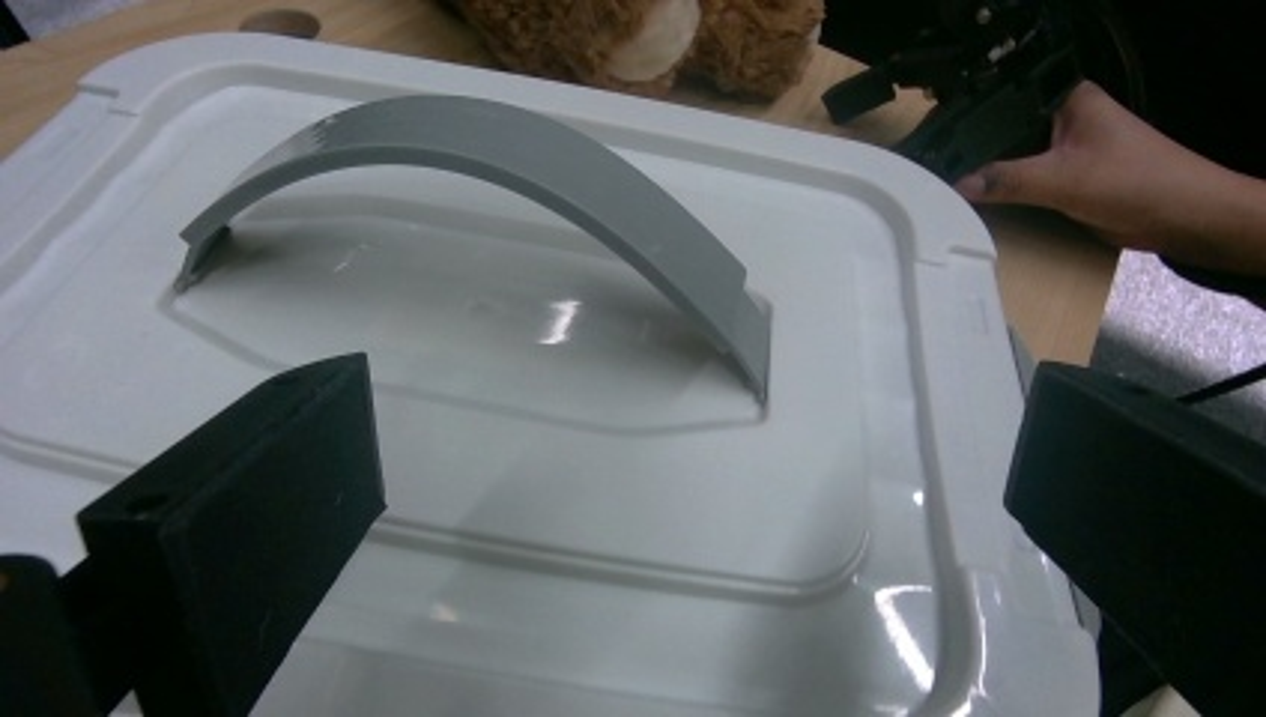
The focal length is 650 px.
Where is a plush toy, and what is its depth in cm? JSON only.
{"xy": [622, 46], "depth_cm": 28.3}
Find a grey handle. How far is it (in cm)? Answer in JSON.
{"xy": [467, 135], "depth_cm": 11.0}
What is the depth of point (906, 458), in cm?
13.4
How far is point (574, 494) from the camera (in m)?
0.122
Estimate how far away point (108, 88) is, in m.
0.169
